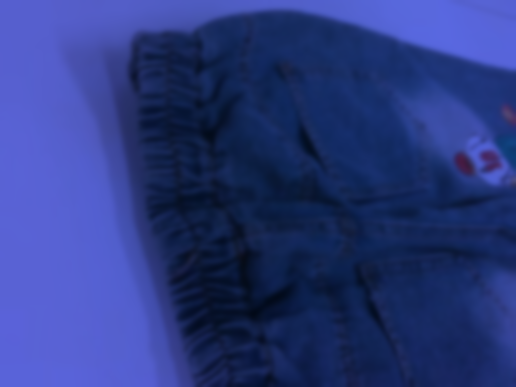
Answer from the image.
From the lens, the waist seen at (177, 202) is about 266 mm away.
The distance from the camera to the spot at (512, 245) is 393 mm.
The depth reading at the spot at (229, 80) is 315 mm.
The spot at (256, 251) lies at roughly 266 mm from the camera.
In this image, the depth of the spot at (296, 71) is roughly 364 mm.
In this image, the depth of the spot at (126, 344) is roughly 229 mm.
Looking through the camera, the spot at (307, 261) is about 284 mm away.
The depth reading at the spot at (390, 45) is 445 mm.
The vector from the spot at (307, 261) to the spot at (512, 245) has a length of 205 mm.
